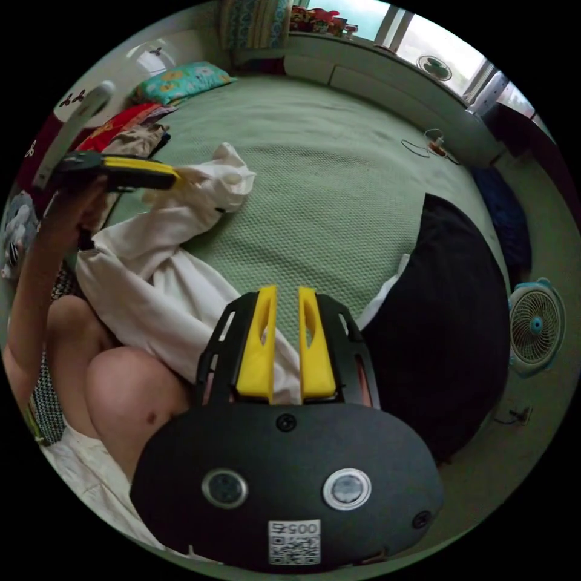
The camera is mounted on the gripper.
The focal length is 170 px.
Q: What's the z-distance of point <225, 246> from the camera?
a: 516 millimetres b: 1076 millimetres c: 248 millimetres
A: c
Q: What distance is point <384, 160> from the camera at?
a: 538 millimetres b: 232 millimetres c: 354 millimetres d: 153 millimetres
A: c
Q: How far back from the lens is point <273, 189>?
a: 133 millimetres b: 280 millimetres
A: b
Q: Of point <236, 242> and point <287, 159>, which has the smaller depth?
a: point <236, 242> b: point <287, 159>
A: a
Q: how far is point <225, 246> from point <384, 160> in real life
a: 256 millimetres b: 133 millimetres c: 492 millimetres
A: c
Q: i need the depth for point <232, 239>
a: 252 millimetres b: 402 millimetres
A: a
